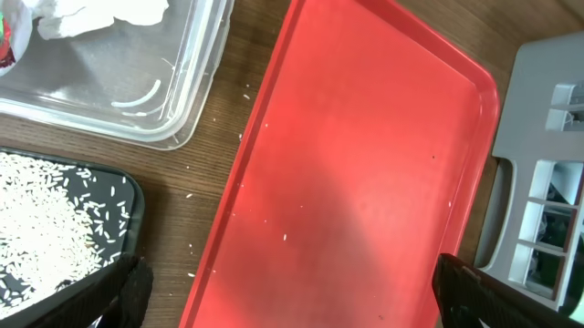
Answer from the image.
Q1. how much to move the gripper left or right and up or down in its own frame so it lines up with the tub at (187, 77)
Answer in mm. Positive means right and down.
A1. -84, -31

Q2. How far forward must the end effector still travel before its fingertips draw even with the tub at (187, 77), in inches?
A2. 6.7

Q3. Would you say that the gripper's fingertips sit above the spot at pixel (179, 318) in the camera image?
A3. yes

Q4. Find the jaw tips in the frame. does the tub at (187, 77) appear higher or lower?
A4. higher

